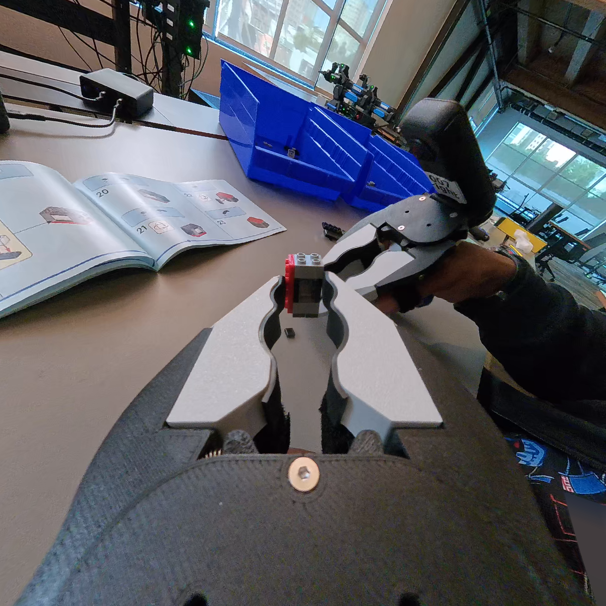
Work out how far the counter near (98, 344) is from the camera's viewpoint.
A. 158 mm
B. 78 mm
A.

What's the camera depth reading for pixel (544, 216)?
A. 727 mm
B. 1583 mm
B.

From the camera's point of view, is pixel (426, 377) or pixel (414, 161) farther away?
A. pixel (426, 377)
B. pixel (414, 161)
B.

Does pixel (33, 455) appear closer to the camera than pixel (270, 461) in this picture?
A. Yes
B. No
B.

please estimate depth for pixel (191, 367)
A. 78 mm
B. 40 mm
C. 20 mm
A.

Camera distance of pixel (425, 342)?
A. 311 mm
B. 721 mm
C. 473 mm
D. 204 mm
A.

